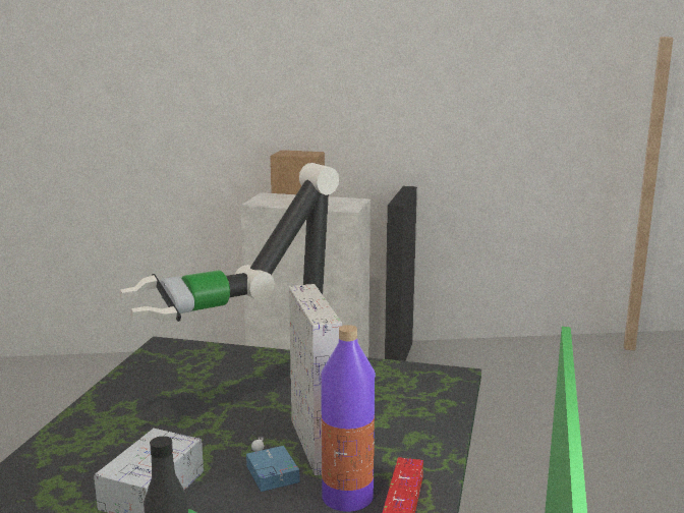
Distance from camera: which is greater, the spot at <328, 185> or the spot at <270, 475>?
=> spot at <328, 185>
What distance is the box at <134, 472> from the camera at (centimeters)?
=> 130
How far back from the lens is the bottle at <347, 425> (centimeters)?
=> 126
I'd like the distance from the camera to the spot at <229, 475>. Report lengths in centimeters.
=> 141
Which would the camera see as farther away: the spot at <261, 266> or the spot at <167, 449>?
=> spot at <261, 266>
